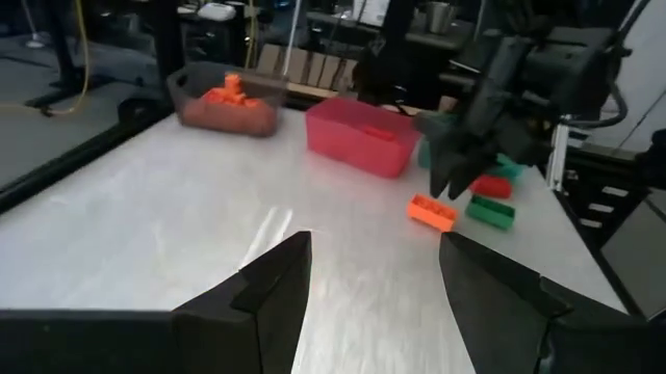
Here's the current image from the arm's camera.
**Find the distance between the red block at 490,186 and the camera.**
Approximately 54.6 centimeters.

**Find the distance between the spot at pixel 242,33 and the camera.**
Approximately 202.4 centimeters.

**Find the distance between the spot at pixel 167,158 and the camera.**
Approximately 51.7 centimeters.

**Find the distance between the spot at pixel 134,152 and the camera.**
Approximately 52.1 centimeters.

